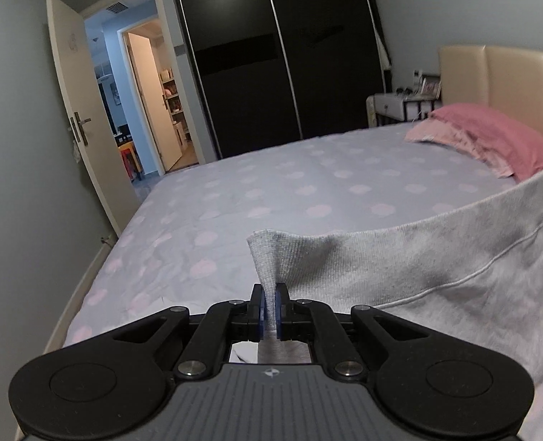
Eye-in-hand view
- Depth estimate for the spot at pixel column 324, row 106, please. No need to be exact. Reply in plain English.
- Roughly 198 centimeters.
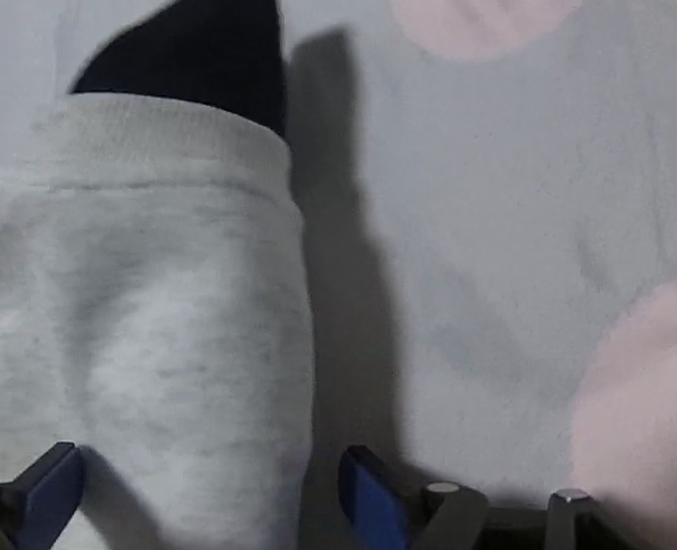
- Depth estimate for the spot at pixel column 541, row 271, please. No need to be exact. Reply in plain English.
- Roughly 14 centimeters.
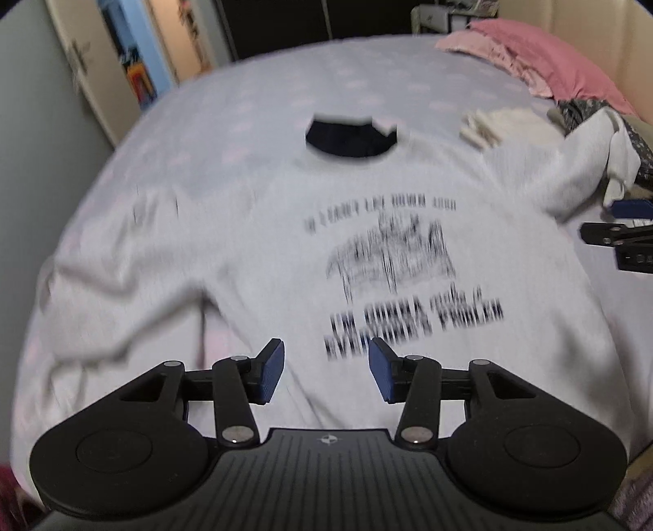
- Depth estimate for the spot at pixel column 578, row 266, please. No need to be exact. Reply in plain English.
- Roughly 30 centimeters.
